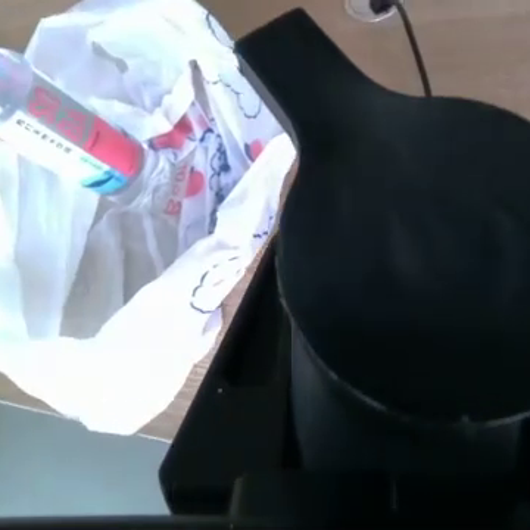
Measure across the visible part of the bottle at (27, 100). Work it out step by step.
True span ~ 5.0 cm
Edge pixels: (0, 139), (44, 78)
Span in pixels = sqrt((44 - 0)**2 + (139 - 78)**2) = 75 px
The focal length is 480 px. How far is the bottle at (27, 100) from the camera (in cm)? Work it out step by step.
Depth = focal length * true span / span in pixels = 480 * 5.0 / 75 = 32.0 cm
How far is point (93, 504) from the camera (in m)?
1.064
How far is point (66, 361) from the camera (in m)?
0.328
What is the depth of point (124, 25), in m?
0.352
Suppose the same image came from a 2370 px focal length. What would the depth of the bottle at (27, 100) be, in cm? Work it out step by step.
Depth = focal length * true span / span in pixels = 2370 * 5.0 / 75 = 158.0 cm
